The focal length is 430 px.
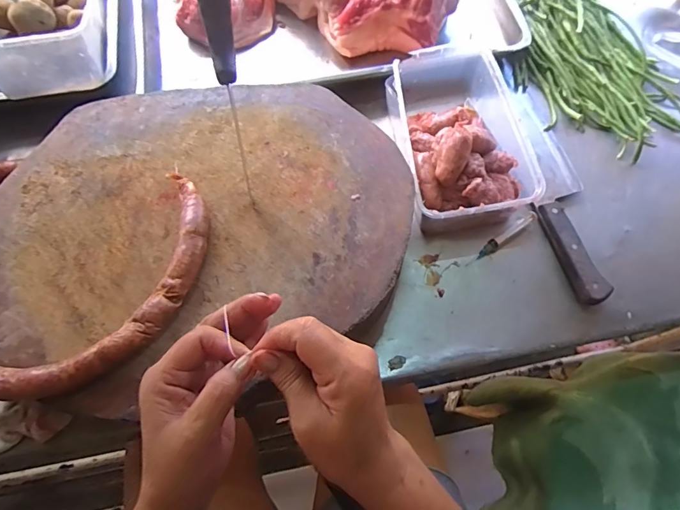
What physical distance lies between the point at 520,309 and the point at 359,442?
0.337m

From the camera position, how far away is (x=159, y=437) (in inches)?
10.67

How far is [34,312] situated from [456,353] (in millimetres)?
450

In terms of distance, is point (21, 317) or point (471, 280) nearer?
point (21, 317)

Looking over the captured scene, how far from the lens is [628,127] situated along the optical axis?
0.614 metres

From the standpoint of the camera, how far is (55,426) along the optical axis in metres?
0.475

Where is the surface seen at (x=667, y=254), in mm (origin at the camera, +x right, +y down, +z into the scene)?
(433, -1, 561)

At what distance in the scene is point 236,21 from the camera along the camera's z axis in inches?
26.79

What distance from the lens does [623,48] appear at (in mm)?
672

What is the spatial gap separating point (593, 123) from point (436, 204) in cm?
31.0

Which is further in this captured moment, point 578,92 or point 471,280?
point 578,92

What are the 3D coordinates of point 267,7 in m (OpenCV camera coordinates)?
(-0.115, -0.399, 0.705)

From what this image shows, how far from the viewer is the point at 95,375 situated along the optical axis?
396 millimetres

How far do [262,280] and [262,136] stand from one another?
0.185m

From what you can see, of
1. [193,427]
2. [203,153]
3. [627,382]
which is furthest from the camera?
[627,382]

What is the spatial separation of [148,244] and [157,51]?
378mm

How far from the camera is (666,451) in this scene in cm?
59.2

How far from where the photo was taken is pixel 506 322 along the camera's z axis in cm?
52.2

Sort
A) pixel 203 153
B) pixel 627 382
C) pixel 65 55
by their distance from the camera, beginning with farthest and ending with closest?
pixel 627 382 → pixel 65 55 → pixel 203 153

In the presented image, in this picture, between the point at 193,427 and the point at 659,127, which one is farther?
the point at 659,127

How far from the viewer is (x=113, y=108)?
21.05 inches

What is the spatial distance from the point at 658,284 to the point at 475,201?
0.266m

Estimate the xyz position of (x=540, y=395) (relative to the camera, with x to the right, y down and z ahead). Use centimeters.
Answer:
(31.4, 21.9, 66.8)
